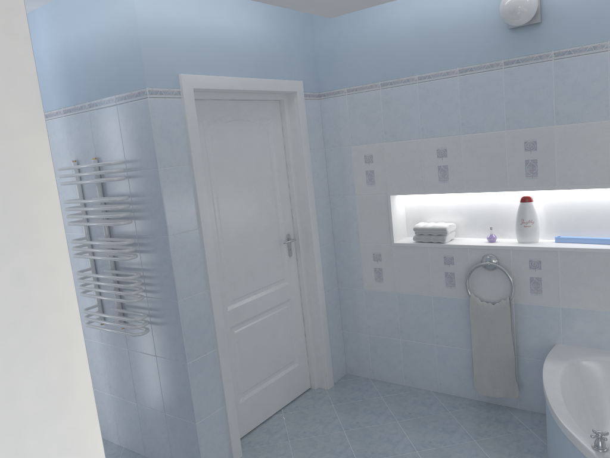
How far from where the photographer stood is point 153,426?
3.00 m

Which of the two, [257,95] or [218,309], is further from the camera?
[257,95]

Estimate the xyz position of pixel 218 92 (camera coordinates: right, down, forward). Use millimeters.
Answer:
(-485, -762, 2959)

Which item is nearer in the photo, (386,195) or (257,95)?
(257,95)

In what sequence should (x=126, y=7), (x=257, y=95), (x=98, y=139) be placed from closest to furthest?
(x=126, y=7) < (x=98, y=139) < (x=257, y=95)

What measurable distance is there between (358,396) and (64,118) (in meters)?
2.52

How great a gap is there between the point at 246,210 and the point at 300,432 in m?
1.39

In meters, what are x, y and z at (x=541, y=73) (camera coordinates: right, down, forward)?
(1.25, -0.82, 2.78)

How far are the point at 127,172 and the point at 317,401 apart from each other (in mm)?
1956

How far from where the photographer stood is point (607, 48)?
102 inches

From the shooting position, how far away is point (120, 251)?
2645 mm

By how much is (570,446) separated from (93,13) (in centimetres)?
295

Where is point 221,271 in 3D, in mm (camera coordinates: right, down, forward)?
(-480, 243, 3051)

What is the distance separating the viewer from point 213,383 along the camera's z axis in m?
2.85

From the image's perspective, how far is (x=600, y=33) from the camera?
260cm

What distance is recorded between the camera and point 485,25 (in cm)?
291

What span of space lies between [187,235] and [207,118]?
0.70 metres

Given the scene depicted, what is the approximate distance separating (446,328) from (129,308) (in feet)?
6.38

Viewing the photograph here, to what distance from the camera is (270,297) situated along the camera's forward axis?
3398 millimetres

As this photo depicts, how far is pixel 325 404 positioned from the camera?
351 cm

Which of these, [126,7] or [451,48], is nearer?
[126,7]

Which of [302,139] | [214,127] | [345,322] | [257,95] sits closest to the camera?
[214,127]

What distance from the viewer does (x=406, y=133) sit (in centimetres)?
330
